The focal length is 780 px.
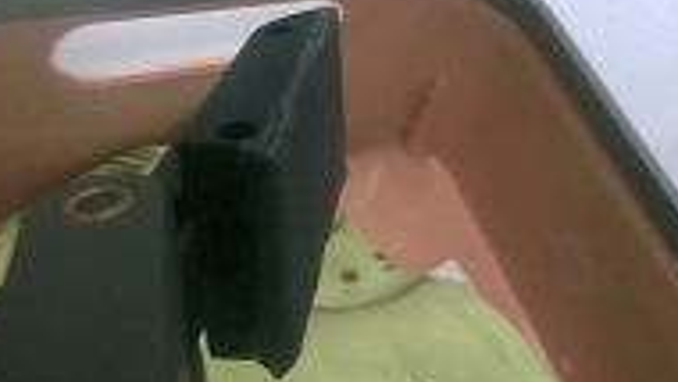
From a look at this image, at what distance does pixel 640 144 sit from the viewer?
0.21 meters

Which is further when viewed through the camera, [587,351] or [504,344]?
[587,351]

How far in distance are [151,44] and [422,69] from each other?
10.9cm

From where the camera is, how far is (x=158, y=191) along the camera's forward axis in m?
0.08

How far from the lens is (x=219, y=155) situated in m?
0.08

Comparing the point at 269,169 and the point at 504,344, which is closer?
the point at 269,169

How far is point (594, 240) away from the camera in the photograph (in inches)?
9.05

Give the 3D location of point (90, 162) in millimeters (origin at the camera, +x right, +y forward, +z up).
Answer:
(-74, 253, 9)

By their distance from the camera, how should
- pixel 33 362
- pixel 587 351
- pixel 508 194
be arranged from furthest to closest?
pixel 508 194, pixel 587 351, pixel 33 362

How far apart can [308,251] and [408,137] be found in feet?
0.67

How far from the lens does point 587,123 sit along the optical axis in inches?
8.79

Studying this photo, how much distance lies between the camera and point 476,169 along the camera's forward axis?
0.921 feet

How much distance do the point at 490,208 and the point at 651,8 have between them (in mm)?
191

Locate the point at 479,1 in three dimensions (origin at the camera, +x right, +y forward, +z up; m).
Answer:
(0.046, 0.246, 0.062)

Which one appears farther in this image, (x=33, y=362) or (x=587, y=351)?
(x=587, y=351)

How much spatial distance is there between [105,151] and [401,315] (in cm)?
10.9

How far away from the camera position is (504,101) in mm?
256

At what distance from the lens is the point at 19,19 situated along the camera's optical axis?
0.682 feet

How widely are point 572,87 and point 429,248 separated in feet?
0.27

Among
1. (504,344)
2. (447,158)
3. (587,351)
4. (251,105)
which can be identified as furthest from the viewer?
(447,158)

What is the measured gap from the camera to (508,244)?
272 millimetres

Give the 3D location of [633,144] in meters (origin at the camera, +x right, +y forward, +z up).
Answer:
(0.084, 0.210, 0.013)

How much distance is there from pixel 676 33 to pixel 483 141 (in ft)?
0.60
